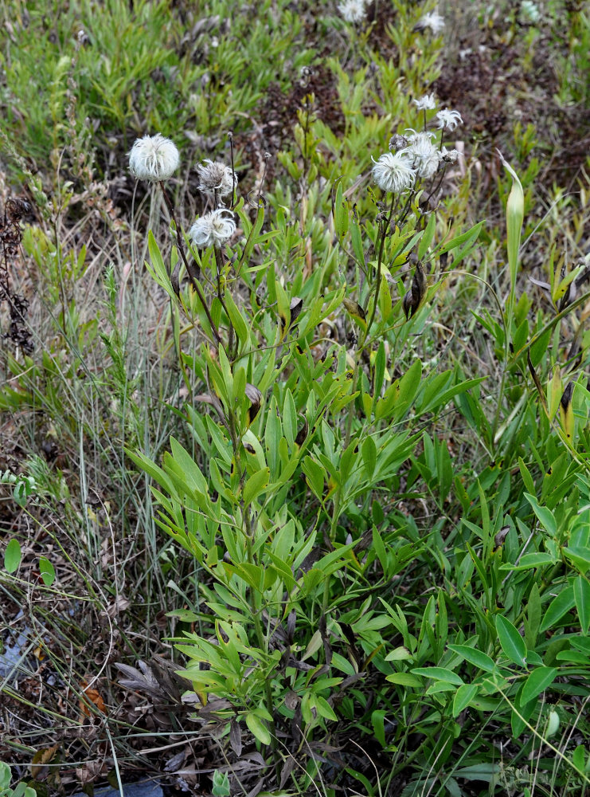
Input: How wide does the green pointed leaf tip at column 514, row 221 measure?
Output: 0.012 m, roughly.
Input: how long the lanceolate leaf at column 511, row 641 in real life
Output: Roughly 0.040 m at its longest.
Input: How long is the green pointed leaf tip at column 514, row 221 in reality?
Output: I'd say 0.111 m.
Input: What width must the gripper clear to close on the lanceolate leaf at column 511, row 641?
Output: Just about 0.015 m.
